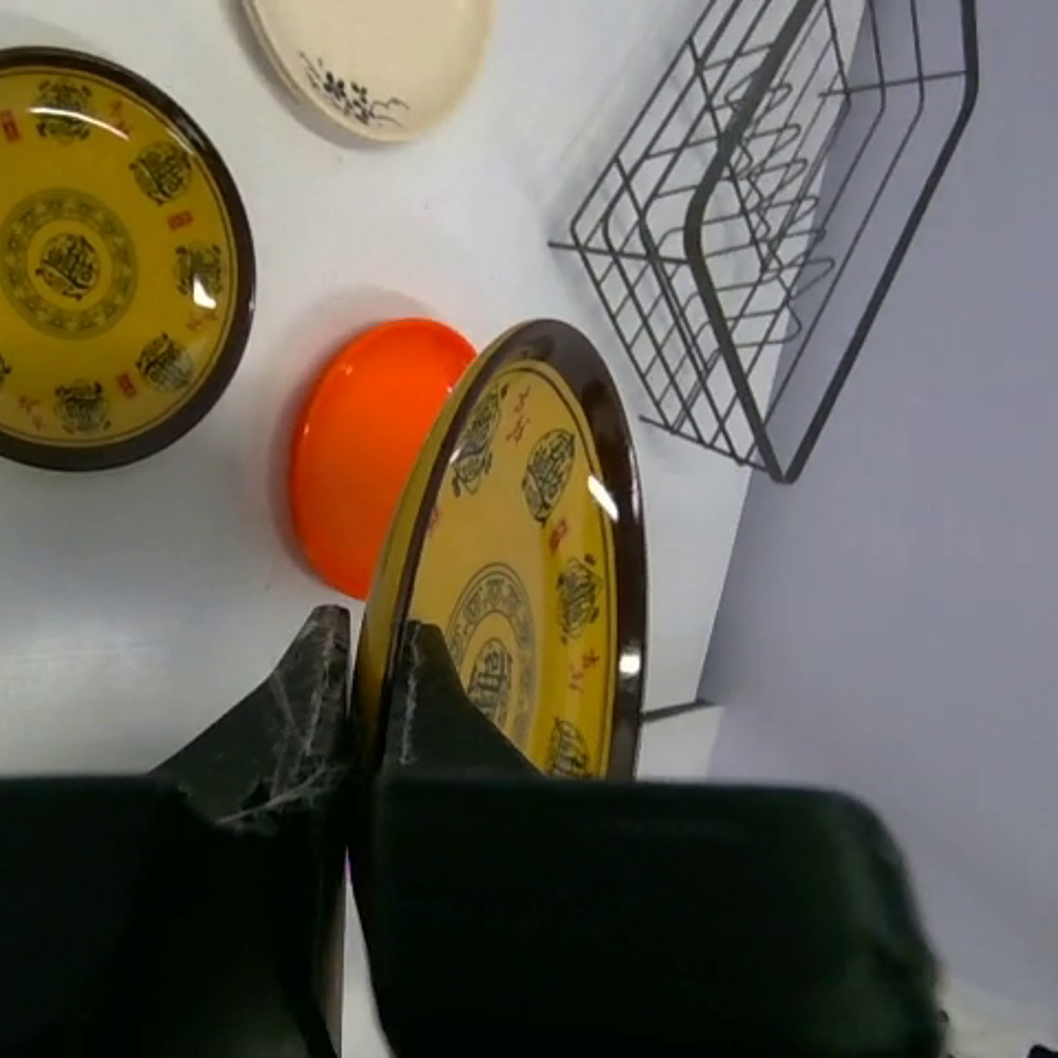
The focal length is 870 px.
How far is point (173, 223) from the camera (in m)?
0.350
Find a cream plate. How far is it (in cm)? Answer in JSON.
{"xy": [386, 67], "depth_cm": 41.0}
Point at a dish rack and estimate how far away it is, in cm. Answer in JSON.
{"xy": [774, 175], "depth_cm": 70.3}
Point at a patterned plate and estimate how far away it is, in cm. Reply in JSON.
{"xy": [58, 243], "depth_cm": 32.3}
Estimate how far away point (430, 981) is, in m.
0.029
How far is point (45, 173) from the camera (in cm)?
31.3
